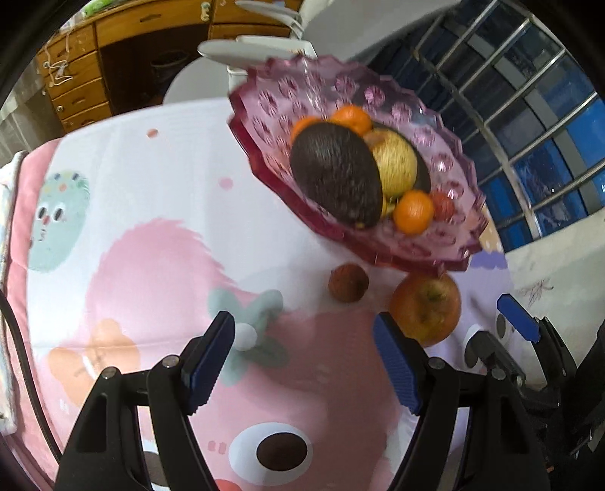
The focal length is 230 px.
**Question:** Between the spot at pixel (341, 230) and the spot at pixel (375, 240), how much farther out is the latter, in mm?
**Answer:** 30 mm.

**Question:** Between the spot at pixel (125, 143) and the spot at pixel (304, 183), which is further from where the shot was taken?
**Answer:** The spot at pixel (125, 143).

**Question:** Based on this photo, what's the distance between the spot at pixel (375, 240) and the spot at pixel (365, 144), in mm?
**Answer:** 66 mm.

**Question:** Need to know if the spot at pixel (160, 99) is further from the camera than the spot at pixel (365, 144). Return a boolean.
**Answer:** True

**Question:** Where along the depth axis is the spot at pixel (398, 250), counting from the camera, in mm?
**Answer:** 152 mm.

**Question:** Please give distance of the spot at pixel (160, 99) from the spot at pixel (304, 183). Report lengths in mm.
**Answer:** 1435 mm.

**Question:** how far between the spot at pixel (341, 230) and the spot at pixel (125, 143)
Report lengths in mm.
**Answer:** 237 mm.

